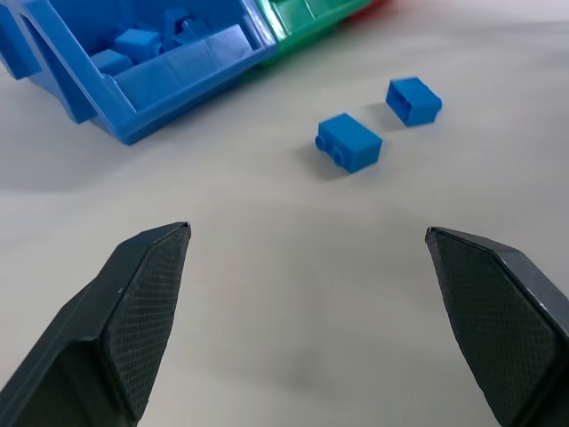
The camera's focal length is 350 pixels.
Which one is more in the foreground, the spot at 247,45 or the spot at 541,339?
the spot at 541,339
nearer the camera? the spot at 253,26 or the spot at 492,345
the spot at 492,345
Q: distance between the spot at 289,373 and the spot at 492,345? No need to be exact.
0.07 m
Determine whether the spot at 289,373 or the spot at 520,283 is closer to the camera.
the spot at 520,283
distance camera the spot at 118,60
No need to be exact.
0.19 m
